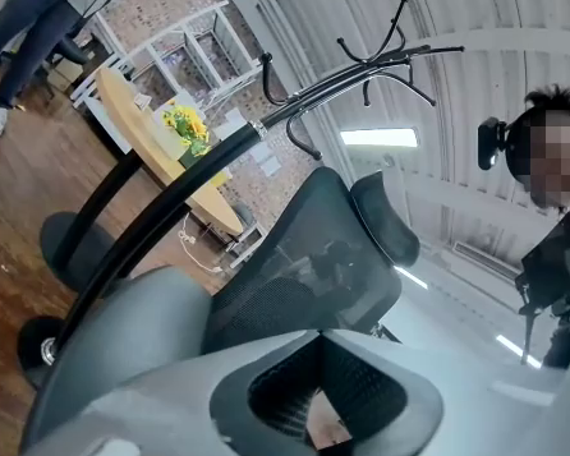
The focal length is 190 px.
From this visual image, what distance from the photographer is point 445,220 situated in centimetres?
223.0

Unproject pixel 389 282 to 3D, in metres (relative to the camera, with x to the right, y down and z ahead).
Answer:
(0.324, 0.175, 0.540)

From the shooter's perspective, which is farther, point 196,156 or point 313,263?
point 196,156

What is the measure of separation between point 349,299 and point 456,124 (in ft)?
6.88

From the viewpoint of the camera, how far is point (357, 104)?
7.209 feet

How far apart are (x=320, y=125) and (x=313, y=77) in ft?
2.46

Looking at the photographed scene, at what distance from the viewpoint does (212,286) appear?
6.385 ft

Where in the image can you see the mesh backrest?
(309, 272)

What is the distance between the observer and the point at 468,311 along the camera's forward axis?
98.17 inches

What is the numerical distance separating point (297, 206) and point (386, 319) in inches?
165.75

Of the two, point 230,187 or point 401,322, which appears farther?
point 401,322

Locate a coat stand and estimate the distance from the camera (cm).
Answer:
(159, 212), 38.5 cm

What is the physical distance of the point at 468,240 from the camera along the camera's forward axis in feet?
6.67

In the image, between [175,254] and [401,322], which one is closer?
[175,254]

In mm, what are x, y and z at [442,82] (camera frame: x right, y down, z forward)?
(1394, -1374, 1171)

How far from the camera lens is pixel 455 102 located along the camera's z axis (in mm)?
1193

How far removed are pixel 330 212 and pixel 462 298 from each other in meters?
3.85

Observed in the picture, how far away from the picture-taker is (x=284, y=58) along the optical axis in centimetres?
223.6

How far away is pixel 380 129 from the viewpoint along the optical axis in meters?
1.67
